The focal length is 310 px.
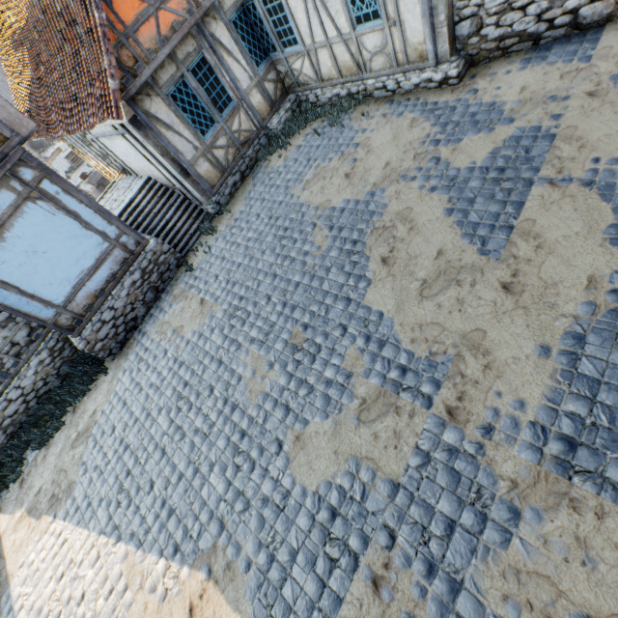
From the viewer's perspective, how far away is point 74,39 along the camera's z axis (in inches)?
249

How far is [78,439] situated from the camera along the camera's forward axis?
7422 millimetres

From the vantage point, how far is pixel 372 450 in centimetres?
433

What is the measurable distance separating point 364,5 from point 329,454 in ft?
29.8

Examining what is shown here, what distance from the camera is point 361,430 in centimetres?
452

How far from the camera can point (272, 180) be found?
8.77 metres

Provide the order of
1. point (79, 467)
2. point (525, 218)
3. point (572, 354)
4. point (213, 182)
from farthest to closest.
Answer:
point (213, 182) → point (79, 467) → point (525, 218) → point (572, 354)

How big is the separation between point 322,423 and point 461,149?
582cm

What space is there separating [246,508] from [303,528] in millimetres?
1020

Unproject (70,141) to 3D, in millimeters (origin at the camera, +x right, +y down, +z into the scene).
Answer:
(-8055, -5646, 10414)

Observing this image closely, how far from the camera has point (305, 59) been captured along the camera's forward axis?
338 inches

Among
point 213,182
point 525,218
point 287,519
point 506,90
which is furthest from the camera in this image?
point 213,182

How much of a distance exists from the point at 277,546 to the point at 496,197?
6.42 m

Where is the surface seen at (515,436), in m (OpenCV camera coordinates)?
(2.45, 1.52, 3.68)

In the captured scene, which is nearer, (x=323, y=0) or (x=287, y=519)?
(x=287, y=519)

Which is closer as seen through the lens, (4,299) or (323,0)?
(4,299)

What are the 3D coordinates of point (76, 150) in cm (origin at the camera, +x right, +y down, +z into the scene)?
(-817, -559, 1088)

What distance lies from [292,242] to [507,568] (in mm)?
6272

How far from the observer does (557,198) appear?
476cm

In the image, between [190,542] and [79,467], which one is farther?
[79,467]

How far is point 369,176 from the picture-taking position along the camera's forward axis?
6973mm

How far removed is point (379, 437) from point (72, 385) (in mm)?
7950

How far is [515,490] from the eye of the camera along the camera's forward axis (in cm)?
346
